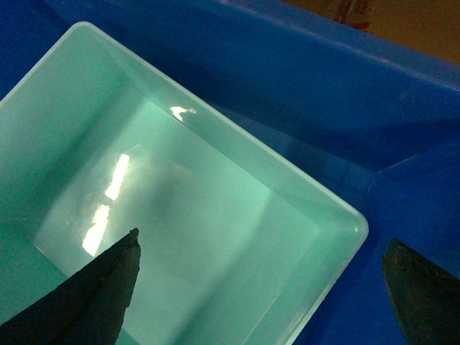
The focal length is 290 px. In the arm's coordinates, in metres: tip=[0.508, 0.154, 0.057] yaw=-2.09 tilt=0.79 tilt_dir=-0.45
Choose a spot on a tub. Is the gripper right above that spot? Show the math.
Tub: at (180, 216)
Going straight down, the gripper lands at: (255, 250)
Gap right in the image ~ -0.083 m
Gap up in the image ~ 0.037 m
Image right, in the arm's axes = (cos(yaw), sin(yaw)) = (cos(-2.09), sin(-2.09)) = (-0.496, -0.868)
Image up, in the arm's axes = (-sin(yaw), cos(yaw)) = (0.868, -0.496)
Move = gap right * image right + gap up * image up = -0.083 * (-0.496, -0.868) + 0.037 * (0.868, -0.496) = (0.073, 0.054) m
Target = tip + move = (0.508, 0.154) + (0.073, 0.054) = (0.581, 0.208) m
Distance to move = sqrt(0.073**2 + 0.054**2) = 0.091 m
Lined up (within 0.02 m)? 0.091 >= 0.02, so no
